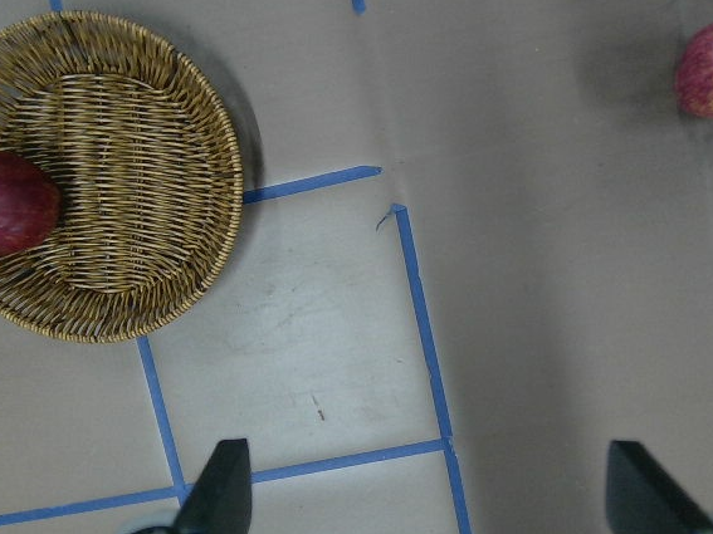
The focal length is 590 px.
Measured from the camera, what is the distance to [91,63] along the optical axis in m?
0.457

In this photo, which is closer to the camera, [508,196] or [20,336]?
[508,196]

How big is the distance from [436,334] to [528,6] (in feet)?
0.857

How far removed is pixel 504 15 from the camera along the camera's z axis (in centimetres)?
43.7

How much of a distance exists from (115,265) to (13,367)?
5.24 inches

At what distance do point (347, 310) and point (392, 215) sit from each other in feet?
0.281

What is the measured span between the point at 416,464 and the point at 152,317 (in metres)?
0.245

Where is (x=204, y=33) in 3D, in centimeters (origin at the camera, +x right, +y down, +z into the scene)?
(-11.8, -18.1, 45.8)

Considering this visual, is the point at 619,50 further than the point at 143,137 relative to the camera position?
No

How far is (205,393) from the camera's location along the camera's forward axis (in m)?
0.497

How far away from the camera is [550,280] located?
46.2cm

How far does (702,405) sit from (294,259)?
352 mm

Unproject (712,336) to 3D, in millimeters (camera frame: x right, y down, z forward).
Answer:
(284, 55, 460)

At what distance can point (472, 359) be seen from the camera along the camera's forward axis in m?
0.475

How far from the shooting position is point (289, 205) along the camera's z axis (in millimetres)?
471

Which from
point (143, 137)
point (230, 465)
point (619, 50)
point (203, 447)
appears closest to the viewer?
point (230, 465)

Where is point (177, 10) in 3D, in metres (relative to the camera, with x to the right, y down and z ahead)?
(-0.138, -0.198, 0.457)

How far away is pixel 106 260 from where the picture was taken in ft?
1.575

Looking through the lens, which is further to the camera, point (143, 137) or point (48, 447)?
point (48, 447)

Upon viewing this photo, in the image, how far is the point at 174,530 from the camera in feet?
0.347

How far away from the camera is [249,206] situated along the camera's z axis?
0.474 m

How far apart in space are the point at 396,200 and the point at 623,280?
7.48 inches

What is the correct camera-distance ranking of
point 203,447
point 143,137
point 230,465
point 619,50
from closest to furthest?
point 230,465 → point 619,50 → point 143,137 → point 203,447
